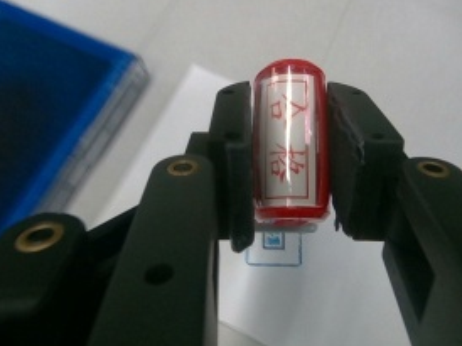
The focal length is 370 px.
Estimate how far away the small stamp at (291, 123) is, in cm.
10.6
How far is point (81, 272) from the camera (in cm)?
6.2
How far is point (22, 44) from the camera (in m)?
0.177
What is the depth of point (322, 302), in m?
0.155
